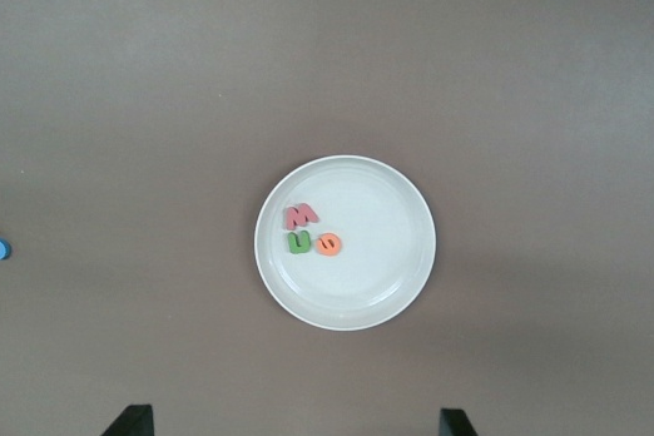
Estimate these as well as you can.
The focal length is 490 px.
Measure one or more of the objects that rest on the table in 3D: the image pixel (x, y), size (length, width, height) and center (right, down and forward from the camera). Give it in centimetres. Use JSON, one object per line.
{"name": "white plate", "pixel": [384, 224], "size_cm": [19.4, 19.3, 1.8], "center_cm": [2.0, 3.0, 54.5]}

